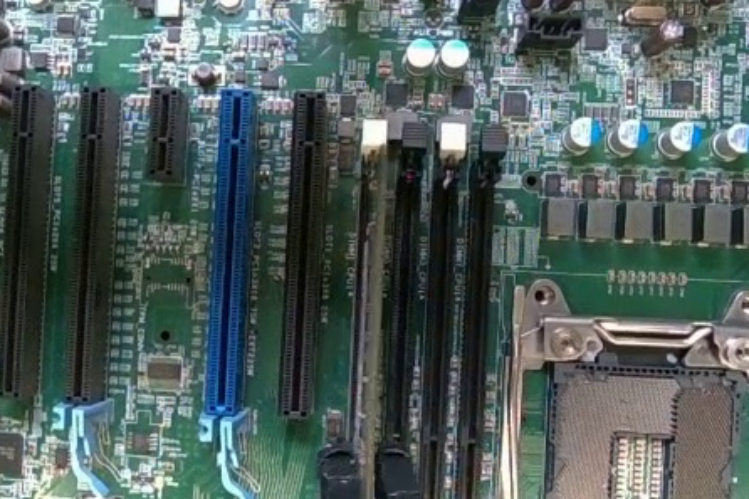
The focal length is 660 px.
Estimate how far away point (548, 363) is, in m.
0.183
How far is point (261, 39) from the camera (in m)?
0.192
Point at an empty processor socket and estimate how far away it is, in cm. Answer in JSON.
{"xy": [647, 452], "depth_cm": 18.0}
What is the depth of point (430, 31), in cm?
18.9
